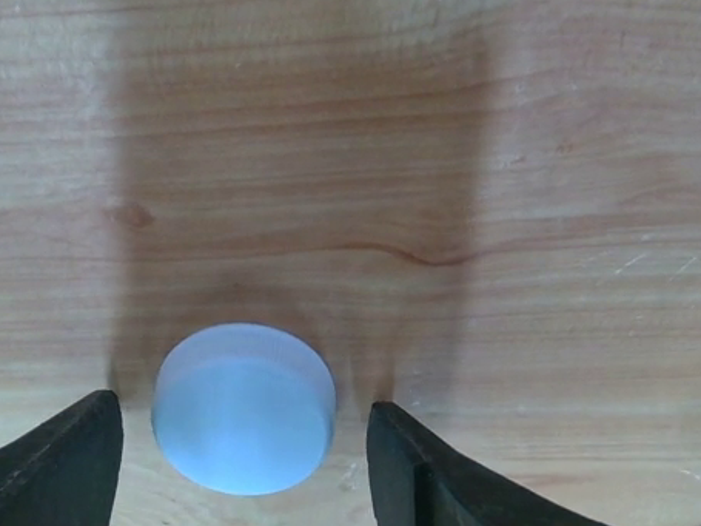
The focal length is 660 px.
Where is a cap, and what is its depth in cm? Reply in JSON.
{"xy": [244, 406], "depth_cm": 13.4}
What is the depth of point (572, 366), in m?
0.140
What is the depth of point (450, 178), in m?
0.119
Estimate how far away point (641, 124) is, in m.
0.111
